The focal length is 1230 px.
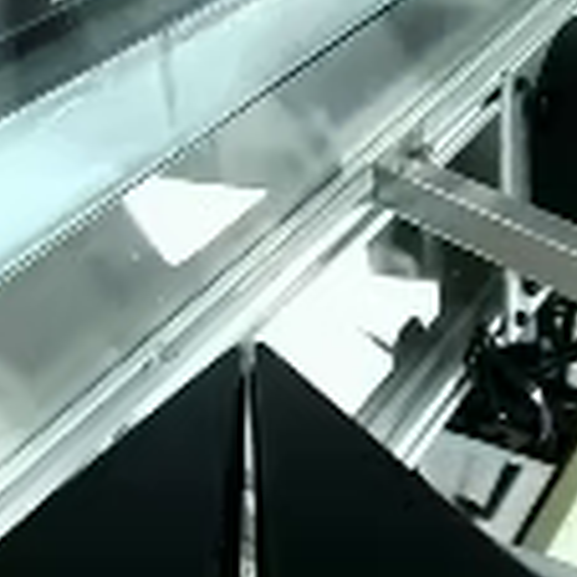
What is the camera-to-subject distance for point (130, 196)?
35.9 cm

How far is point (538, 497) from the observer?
2.192 feet

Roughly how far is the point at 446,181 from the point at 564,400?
0.28 m

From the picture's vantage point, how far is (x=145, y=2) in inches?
13.54

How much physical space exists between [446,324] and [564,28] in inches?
6.12

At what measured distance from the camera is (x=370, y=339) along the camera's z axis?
19.72 inches

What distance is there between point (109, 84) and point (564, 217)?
0.31 meters

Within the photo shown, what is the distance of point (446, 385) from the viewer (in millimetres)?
563

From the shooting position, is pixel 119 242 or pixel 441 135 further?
pixel 441 135

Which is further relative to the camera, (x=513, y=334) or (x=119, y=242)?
(x=513, y=334)

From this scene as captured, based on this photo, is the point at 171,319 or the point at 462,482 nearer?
the point at 171,319

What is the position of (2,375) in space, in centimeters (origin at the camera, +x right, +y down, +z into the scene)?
(-7.7, 2.3, 32.8)

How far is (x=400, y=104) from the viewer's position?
501 mm

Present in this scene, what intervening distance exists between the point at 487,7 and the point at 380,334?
166 millimetres

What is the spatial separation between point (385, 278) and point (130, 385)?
0.529 feet

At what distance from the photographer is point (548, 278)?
41.7 cm

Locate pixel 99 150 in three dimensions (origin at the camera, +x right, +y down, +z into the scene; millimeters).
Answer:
(-53, -39, 342)

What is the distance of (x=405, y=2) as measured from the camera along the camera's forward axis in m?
0.49

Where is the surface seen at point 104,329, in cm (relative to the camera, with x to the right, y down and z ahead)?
(-5.4, 1.2, 36.3)

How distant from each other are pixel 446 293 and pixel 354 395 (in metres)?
0.08

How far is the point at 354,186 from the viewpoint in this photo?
464mm
